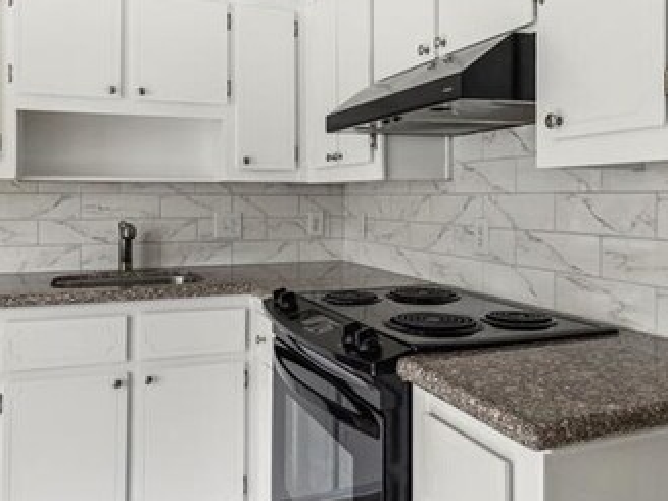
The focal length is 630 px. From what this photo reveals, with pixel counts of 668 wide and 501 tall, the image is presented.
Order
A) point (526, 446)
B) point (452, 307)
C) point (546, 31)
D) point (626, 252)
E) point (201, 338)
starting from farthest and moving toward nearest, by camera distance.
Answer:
point (201, 338)
point (452, 307)
point (626, 252)
point (546, 31)
point (526, 446)

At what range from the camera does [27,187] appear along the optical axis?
2.67 meters

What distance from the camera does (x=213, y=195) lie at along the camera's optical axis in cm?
299

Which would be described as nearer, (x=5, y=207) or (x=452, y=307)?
(x=452, y=307)

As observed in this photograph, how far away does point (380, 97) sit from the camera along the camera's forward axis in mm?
1834

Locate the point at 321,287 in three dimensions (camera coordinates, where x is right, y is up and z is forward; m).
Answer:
(-0.05, -0.13, 2.45)

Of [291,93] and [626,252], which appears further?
[291,93]

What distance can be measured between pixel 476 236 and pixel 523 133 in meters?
0.43

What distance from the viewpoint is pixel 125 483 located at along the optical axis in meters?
2.34

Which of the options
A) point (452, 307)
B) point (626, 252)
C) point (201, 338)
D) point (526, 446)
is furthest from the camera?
point (201, 338)

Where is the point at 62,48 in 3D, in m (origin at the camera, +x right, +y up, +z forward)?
(-1.07, 0.80, 2.40)

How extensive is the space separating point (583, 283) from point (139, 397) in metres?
1.56

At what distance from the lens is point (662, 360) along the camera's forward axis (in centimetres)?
140

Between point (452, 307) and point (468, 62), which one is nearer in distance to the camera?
point (468, 62)

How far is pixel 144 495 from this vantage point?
7.78 ft

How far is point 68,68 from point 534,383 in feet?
6.88

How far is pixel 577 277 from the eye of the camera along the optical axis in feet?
6.07

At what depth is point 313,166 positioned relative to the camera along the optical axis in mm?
2776

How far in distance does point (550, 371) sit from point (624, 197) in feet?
2.05

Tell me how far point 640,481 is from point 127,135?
8.00ft

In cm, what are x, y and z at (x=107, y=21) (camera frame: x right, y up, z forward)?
(-92, 93, 246)

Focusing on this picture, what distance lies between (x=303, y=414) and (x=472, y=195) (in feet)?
3.15

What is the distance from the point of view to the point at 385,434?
4.82ft
